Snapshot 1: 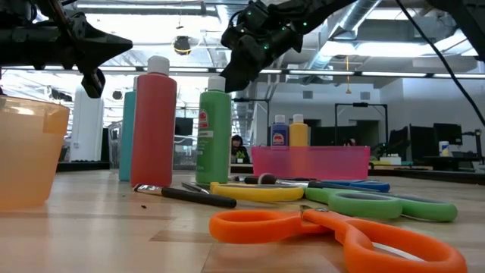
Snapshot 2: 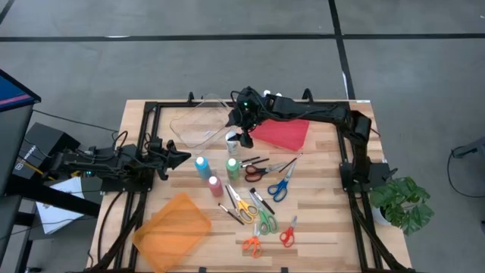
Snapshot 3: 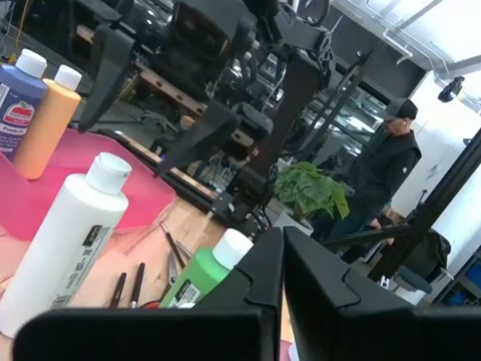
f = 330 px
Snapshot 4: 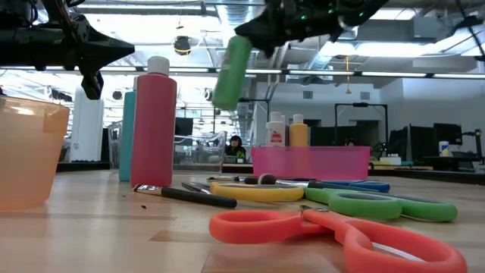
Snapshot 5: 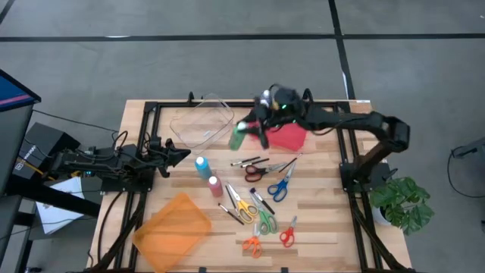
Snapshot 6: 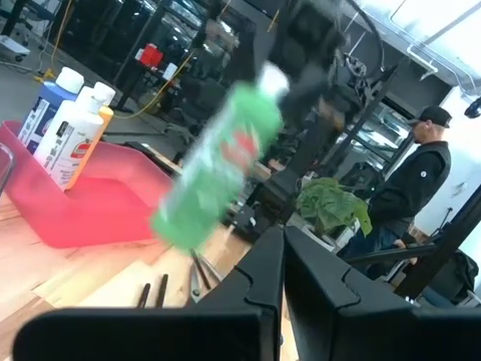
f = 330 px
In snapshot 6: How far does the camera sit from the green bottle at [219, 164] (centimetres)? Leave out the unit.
25.5
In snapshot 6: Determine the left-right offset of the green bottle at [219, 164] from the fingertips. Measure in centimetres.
left by 4.0
